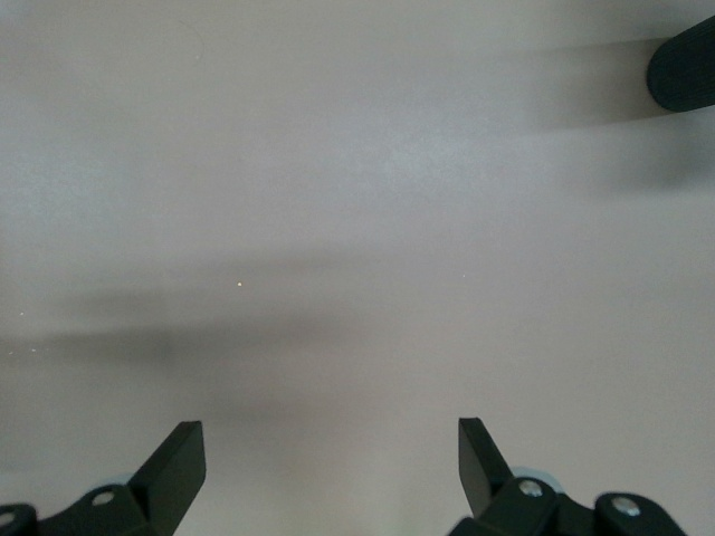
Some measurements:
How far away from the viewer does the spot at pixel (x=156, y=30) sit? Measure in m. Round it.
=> 0.55 m
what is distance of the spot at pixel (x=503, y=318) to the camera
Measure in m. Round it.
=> 0.61 m
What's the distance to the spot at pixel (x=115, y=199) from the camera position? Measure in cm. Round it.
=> 58 cm
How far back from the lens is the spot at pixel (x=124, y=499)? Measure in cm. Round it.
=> 11 cm
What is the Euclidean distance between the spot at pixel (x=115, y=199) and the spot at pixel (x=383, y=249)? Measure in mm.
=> 370 mm
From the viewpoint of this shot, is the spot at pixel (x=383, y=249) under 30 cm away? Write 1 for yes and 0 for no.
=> 0
